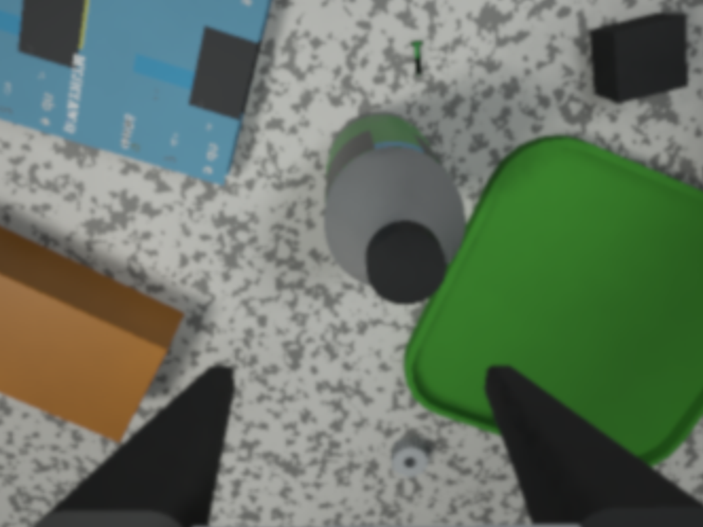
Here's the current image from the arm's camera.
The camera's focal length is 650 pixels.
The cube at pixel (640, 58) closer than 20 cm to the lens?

no

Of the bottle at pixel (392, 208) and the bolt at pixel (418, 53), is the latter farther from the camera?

yes

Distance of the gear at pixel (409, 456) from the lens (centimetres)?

It's about 47.1 cm away.

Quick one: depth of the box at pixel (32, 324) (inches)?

Around 15.0 in.

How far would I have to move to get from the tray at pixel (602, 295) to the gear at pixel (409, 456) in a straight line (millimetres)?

approx 176 mm

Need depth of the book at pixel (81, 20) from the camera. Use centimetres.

That's 34.9 cm.

